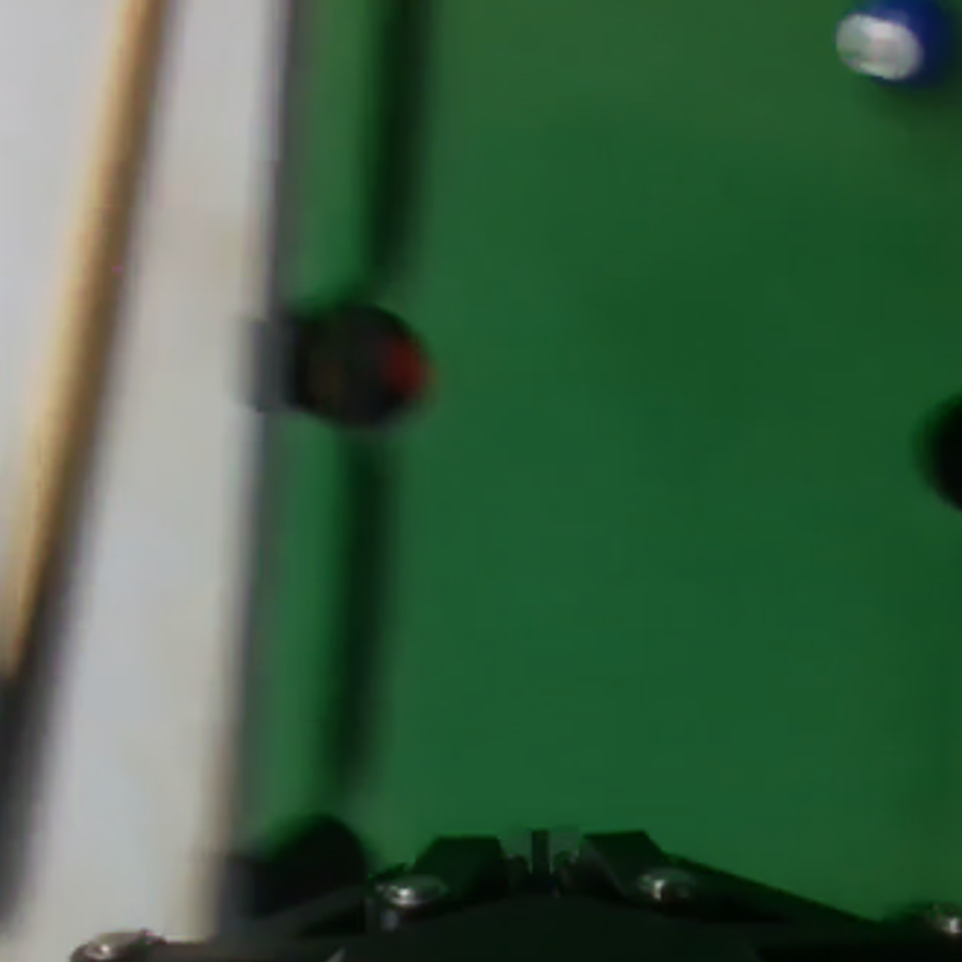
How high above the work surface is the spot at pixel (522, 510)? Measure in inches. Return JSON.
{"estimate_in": 2.3}
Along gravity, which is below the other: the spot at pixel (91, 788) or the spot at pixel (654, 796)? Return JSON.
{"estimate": "spot at pixel (91, 788)"}
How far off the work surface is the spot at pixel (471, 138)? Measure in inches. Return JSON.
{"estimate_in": 2.4}
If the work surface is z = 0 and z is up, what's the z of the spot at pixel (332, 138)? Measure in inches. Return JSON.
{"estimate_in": 2.5}
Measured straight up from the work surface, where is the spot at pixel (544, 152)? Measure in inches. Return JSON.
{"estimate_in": 2.3}
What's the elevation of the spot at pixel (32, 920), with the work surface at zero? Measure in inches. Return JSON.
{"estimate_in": 0.0}
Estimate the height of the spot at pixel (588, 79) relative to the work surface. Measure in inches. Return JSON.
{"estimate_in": 2.3}
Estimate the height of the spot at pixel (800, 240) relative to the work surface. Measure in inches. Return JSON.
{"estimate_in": 2.3}
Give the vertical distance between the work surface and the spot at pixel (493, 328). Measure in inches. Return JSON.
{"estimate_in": 2.3}
